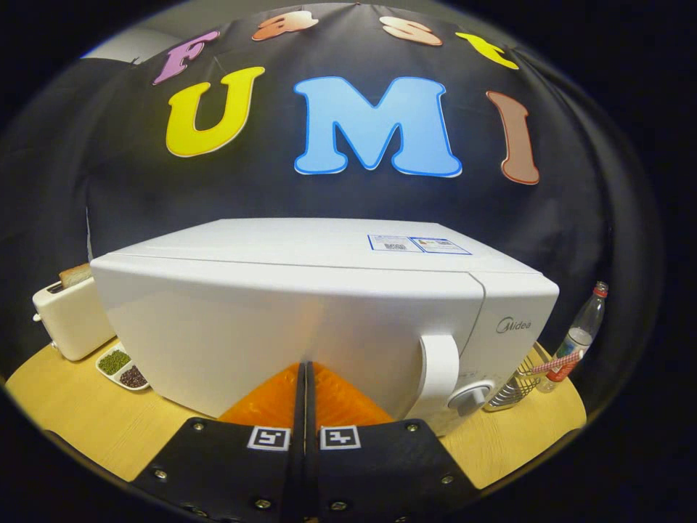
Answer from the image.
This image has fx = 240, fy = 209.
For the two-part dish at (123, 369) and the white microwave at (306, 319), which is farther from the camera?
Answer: The two-part dish
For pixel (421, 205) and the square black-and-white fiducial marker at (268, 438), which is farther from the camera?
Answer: Pixel (421, 205)
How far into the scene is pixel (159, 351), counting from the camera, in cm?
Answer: 14.5cm
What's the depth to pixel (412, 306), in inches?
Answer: 4.5in
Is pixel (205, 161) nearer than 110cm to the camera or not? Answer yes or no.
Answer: Yes
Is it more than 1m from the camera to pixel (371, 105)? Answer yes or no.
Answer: No
